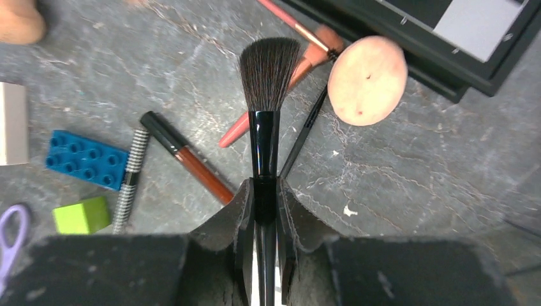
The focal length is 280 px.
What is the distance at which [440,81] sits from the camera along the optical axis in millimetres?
192

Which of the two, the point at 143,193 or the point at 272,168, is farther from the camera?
the point at 143,193

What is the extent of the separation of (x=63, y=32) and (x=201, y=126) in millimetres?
135

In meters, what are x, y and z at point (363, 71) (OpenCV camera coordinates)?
(0.060, -0.052, 0.175)

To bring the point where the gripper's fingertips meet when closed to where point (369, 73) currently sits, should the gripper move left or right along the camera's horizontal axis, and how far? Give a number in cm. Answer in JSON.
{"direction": "right", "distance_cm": 6.6}

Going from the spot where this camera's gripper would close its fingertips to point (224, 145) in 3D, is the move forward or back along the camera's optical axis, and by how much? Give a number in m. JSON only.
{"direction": "forward", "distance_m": 0.059}

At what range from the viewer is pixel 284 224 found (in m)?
0.088

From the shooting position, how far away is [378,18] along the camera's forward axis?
16.6 centimetres

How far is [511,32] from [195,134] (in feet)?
0.702

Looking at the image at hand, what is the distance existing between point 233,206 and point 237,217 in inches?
0.40

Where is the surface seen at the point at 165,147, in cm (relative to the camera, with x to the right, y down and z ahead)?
(-7.9, -0.5, 20.9)

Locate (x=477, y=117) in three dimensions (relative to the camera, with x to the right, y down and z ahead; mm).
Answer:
(152, -27, 199)

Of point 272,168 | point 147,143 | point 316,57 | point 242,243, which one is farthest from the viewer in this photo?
point 147,143

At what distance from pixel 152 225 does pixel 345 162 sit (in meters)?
0.162

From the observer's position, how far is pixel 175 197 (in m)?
0.221

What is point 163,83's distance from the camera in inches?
8.47

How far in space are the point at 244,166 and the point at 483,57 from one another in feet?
0.555

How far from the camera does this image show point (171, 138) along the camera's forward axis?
20.7 cm

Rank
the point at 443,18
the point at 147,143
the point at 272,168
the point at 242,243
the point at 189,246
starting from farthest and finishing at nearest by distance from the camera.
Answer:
the point at 147,143, the point at 443,18, the point at 272,168, the point at 242,243, the point at 189,246

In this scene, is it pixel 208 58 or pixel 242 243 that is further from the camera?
pixel 208 58

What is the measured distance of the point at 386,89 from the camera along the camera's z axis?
0.182 m

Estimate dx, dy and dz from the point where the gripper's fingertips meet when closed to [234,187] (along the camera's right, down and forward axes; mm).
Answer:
(-26, 9, 67)

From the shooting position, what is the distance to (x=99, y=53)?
0.217 metres

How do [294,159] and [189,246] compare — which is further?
[294,159]

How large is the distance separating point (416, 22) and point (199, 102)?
15.6 centimetres

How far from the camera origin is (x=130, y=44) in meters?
0.215

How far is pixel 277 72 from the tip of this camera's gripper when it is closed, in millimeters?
59
